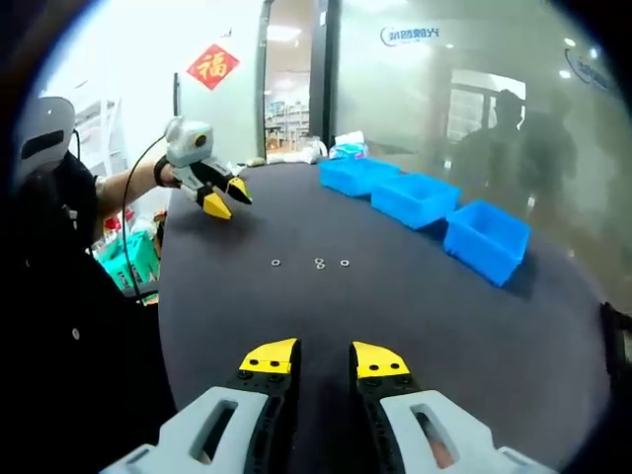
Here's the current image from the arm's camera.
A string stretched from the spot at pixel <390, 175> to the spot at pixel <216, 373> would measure forty-eight centimetres.
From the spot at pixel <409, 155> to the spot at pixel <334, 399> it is sixty-nine centimetres.
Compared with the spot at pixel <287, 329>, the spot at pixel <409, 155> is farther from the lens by forty-five centimetres.
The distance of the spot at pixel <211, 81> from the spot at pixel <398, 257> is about one hundred eighty-five centimetres.
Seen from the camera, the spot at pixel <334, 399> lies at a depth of eleven centimetres.
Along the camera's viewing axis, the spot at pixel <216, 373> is twelve centimetres out.
